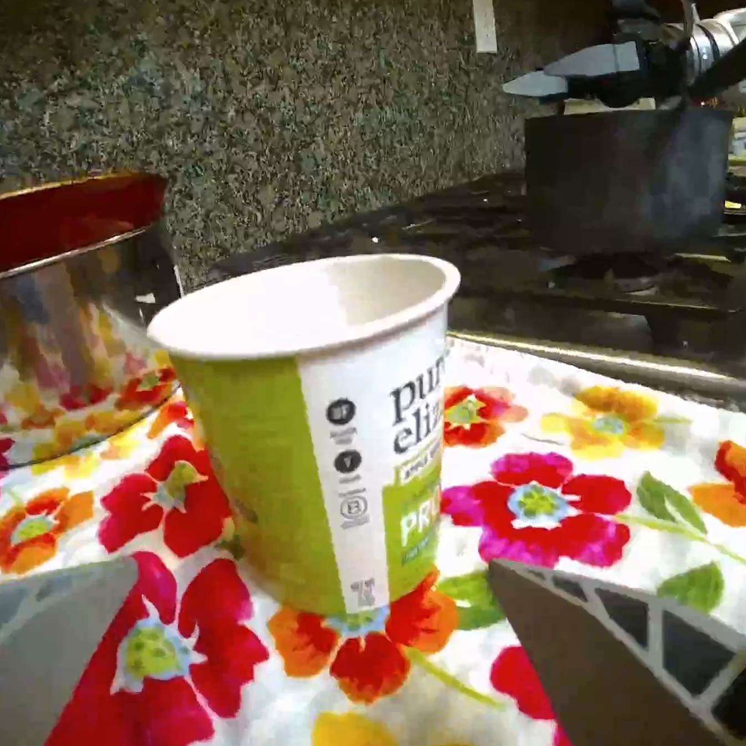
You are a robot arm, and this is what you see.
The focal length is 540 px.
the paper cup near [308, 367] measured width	2.6 inches.
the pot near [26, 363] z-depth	10.2 inches.
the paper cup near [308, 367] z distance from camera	4.6 inches.
